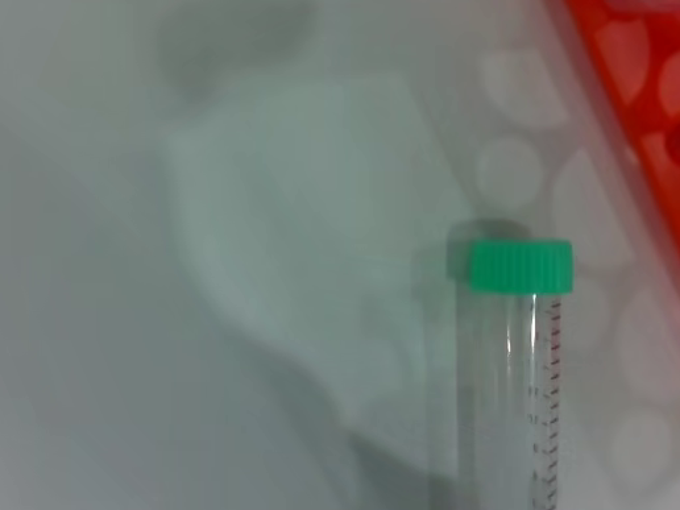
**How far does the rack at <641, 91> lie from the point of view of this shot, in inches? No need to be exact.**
7 inches

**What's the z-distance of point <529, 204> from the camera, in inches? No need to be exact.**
7 inches

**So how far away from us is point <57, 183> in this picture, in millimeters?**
152 millimeters

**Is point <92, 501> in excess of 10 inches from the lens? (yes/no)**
no

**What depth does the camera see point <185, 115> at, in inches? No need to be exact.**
6 inches

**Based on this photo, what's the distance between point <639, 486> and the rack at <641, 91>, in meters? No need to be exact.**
0.09 meters

